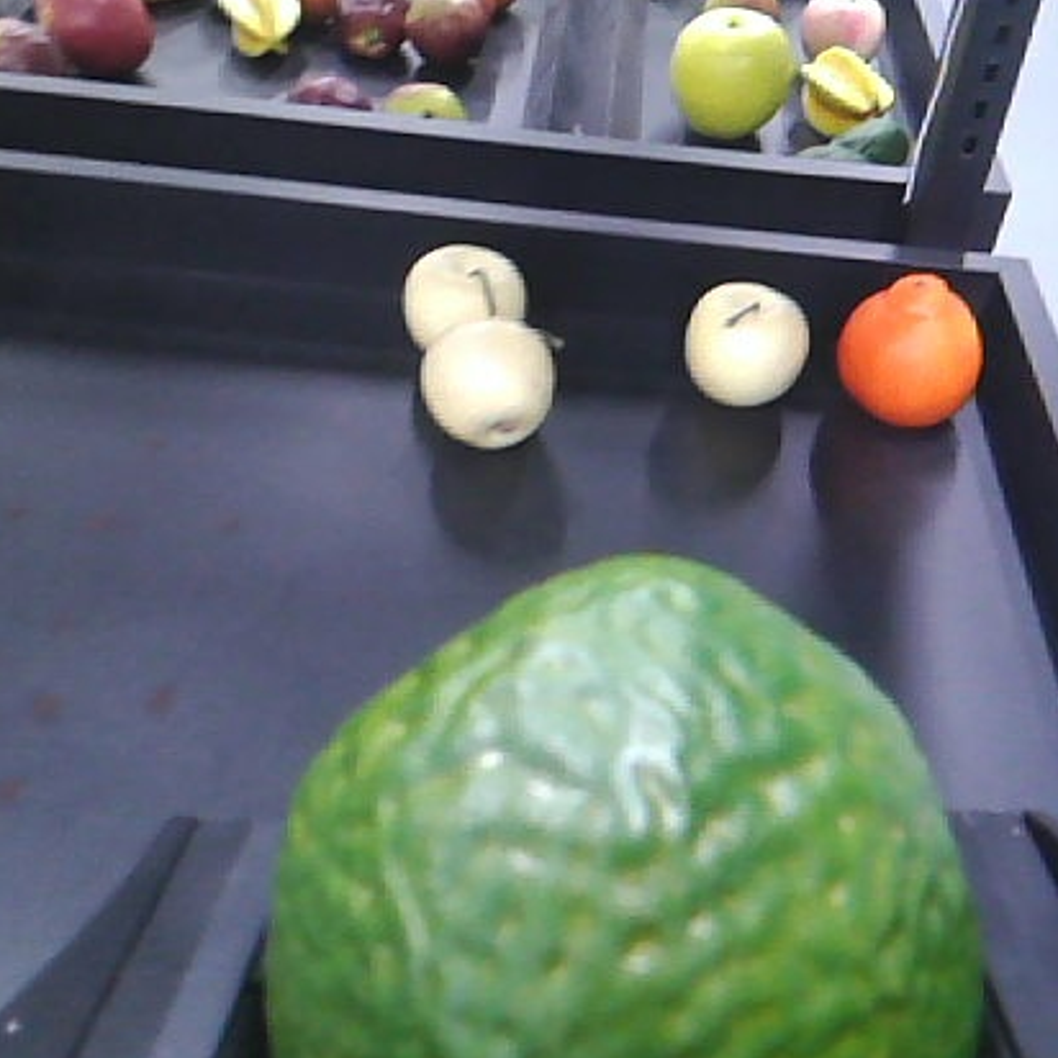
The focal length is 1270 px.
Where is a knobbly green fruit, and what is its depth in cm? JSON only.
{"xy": [622, 951], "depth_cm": 8.2}
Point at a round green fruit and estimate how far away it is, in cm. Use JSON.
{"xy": [730, 57], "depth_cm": 112.4}
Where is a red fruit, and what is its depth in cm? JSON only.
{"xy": [104, 47], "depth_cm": 111.4}
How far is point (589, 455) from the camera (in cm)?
83.7
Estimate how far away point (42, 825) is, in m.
0.594
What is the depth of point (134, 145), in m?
1.012
